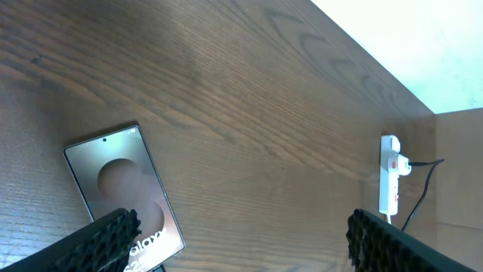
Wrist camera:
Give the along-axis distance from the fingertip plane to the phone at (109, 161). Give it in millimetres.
156 mm

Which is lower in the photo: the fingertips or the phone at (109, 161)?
the fingertips

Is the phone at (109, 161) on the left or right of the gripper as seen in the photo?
left

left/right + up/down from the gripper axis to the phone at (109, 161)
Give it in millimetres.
left 146 mm and down 70 mm

